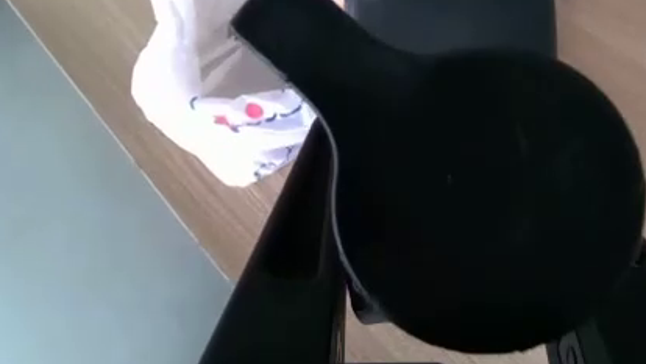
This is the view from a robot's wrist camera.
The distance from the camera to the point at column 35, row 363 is 125.3 cm.
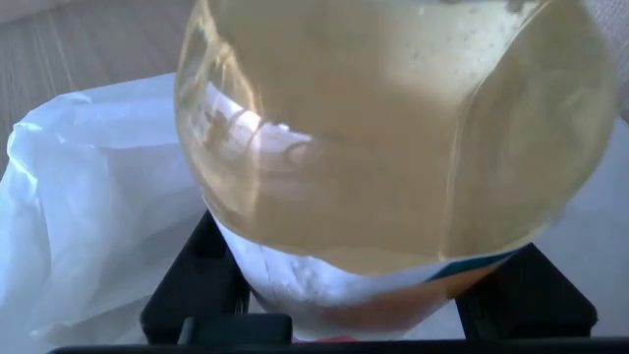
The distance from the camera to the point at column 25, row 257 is 13.2 cm.
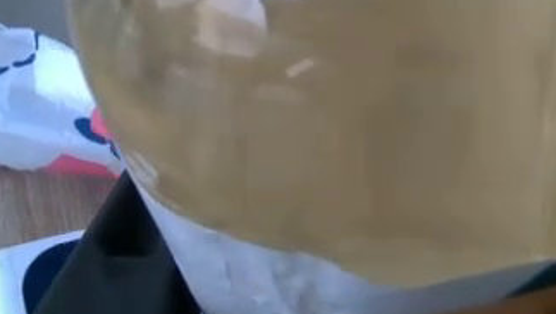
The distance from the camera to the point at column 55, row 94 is 19.2 cm.
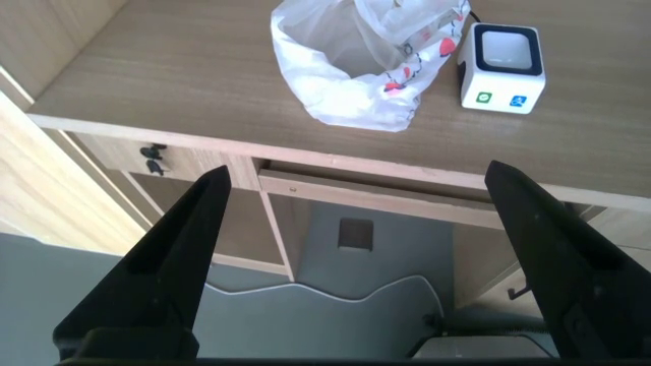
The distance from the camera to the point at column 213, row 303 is 103.4 cm.
